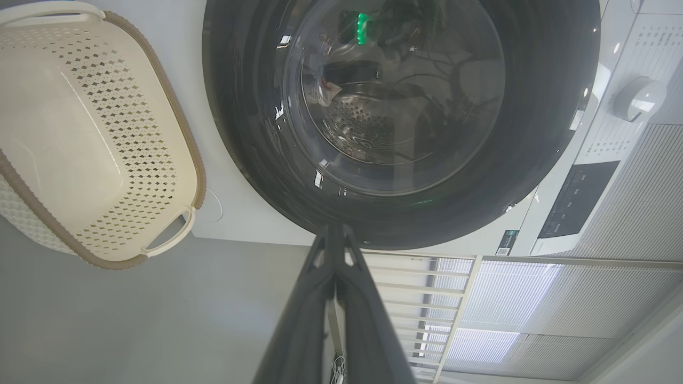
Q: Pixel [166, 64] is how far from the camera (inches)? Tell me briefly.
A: About 13.0 inches from the camera.
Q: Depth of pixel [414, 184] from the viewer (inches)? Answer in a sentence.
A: That's 15.5 inches.
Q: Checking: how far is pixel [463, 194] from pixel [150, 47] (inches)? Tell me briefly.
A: About 18.3 inches.
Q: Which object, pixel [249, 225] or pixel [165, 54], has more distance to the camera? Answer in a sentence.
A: Pixel [249, 225] sits farther back.
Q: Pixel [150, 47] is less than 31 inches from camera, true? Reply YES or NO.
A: YES
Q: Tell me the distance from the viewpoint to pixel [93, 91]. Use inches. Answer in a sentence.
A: I'd estimate 13.2 inches.
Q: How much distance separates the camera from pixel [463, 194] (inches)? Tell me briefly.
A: Depth: 14.7 inches.
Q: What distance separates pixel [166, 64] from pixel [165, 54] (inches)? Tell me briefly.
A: Estimated: 0.5 inches.
